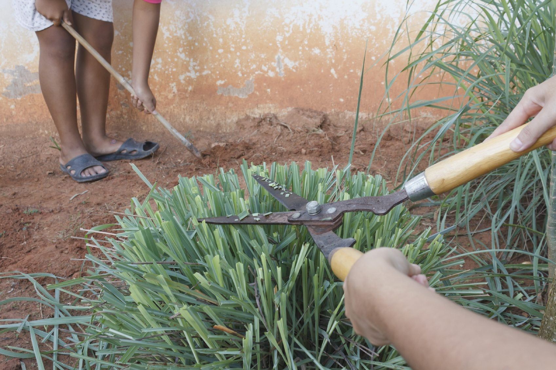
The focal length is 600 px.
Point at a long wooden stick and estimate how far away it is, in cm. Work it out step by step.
Position in the image: (129, 88)
Edges: (63, 22), (202, 157)
Apparent size = √((202 - 63)² + (157 - 22)²) = 194 px
True size ≈ 57.2 cm
Depth = focal length × true size / apparent size = 600 × 57.2 / 194 = 176.9 cm
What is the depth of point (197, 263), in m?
0.948
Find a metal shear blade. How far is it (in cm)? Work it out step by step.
Position in the image: (313, 213)
Edges: (198, 220), (407, 198)
Apparent size = √((407 - 198)² + (220 - 198)²) = 210 px
True size ≈ 32.8 cm
Depth = focal length × true size / apparent size = 600 × 32.8 / 210 = 93.7 cm
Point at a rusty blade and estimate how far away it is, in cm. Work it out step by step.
Position in the image: (266, 220)
Edges: (198, 219), (332, 221)
Apparent size = √((332 - 198)² + (221 - 219)²) = 134 px
True size ≈ 21.1 cm
Depth = focal length × true size / apparent size = 600 × 21.1 / 134 = 94.5 cm
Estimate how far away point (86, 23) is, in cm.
176.9
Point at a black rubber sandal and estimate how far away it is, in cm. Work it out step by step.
Position in the image: (130, 148)
Edges: (97, 158), (158, 145)
Apparent size = √((158 - 97)² + (158 - 145)²) = 62 px
True size ≈ 19.9 cm
Depth = focal length × true size / apparent size = 600 × 19.9 / 62 = 192.6 cm
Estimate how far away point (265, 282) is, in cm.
89.5
